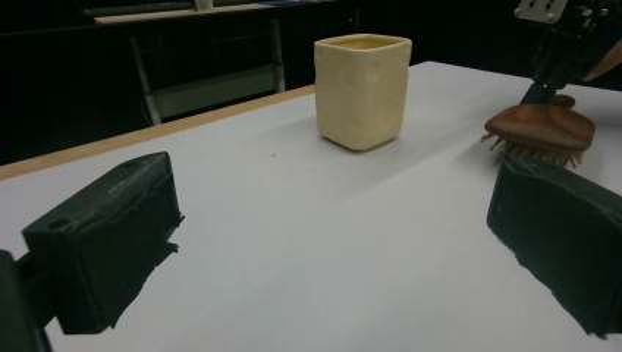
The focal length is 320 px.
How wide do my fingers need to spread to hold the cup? roughly 9.6 centimeters
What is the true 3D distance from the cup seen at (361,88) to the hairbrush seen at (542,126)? roughly 17.2 centimeters
